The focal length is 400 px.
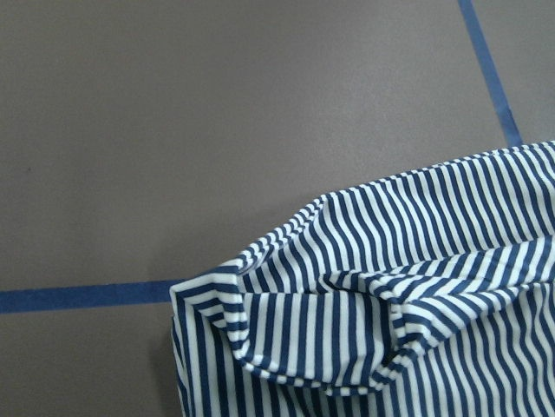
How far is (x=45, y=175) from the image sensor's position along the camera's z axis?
0.201 m

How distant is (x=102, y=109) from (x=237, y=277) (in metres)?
0.127

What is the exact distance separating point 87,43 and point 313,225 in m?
0.168

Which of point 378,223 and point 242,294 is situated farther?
point 378,223

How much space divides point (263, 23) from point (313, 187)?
0.365ft

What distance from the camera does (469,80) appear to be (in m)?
0.244

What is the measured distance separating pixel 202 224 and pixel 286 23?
0.137 metres

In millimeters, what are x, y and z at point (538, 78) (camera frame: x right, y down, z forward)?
(162, -82, 249)

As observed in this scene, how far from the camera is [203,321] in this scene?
6.26 inches

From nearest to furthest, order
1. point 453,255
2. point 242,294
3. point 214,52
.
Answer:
point 242,294 < point 453,255 < point 214,52

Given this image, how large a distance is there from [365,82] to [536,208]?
4.48 inches

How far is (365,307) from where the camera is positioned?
0.526 ft

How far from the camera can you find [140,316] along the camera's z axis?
0.181 m

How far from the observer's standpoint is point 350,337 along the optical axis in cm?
15.6

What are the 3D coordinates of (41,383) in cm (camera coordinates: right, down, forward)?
(-10.0, 7.2, 16.9)

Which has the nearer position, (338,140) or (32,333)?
(32,333)

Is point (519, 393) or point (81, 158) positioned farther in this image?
point (81, 158)

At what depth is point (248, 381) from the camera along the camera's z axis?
157 mm

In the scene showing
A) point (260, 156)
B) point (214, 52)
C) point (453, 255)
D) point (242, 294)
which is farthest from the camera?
point (214, 52)

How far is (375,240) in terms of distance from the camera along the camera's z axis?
0.638 ft

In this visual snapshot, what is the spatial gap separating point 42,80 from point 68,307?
126mm

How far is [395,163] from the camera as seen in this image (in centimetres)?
21.9

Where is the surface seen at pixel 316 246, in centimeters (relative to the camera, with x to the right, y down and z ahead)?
(1.8, 1.7, 18.9)
